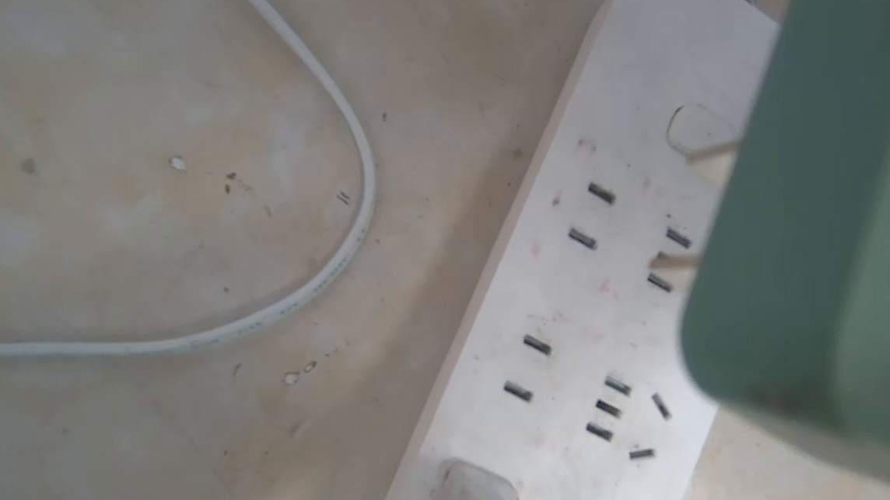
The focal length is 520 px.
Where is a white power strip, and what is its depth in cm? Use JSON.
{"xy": [566, 403], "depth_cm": 14.3}
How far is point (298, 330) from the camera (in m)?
0.14
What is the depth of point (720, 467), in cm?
16.8
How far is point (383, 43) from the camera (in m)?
0.14
